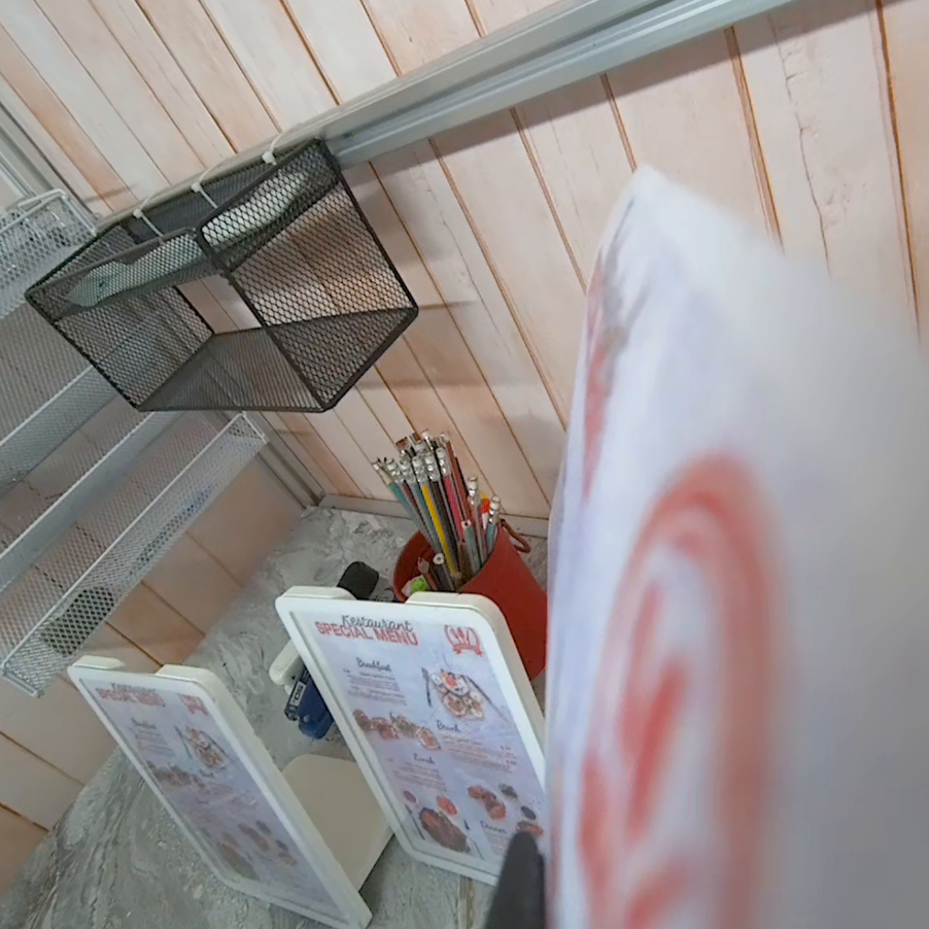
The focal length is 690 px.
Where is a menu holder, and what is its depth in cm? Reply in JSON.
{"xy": [291, 832], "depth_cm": 44.1}
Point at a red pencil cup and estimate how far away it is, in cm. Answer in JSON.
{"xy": [504, 575], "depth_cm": 51.8}
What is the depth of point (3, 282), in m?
0.651
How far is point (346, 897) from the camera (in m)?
0.473
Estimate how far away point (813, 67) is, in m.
0.331
